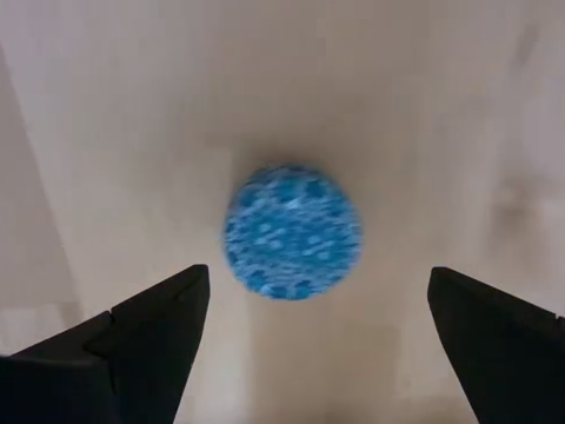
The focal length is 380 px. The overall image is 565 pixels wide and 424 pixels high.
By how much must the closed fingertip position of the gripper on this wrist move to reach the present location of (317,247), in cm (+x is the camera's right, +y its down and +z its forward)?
(0.5, -0.4, 6.0)

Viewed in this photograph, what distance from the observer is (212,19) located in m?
0.168

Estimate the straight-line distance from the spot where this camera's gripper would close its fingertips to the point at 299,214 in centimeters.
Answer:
5.7

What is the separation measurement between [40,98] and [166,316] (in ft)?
0.490

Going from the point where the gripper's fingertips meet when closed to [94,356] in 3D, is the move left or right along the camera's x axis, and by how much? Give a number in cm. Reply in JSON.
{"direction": "left", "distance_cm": 3.9}

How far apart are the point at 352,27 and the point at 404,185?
0.083 m

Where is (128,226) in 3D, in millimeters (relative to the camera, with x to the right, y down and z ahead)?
(-81, 8, 199)

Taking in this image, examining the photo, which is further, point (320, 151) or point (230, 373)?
point (230, 373)

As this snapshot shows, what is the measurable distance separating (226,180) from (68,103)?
81mm

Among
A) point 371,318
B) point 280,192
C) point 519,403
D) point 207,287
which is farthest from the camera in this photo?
point 371,318

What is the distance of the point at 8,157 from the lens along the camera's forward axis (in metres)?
0.181

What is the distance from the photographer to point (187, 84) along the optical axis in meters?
0.176

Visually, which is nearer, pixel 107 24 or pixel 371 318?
pixel 107 24

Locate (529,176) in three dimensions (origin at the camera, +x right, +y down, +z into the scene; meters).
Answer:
(0.136, -0.020, 0.208)

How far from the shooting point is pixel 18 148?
7.10 inches

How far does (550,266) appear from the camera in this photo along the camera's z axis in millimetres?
232

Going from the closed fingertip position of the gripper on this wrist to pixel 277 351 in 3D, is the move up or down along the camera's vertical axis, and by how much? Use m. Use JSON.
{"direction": "down", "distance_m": 0.067}

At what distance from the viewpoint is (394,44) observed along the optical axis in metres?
0.178

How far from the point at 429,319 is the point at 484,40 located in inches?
6.32

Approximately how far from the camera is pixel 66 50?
16.7 centimetres

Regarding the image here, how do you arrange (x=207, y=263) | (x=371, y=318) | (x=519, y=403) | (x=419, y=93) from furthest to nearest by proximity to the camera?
(x=371, y=318) > (x=207, y=263) > (x=419, y=93) > (x=519, y=403)

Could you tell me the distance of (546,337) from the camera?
0.065m

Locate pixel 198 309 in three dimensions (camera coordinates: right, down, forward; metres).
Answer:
(-0.021, 0.025, 0.097)

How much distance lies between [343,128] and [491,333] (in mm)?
131

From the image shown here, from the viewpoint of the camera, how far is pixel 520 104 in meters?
0.193

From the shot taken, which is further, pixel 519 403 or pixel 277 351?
pixel 277 351

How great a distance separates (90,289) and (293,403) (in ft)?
0.493
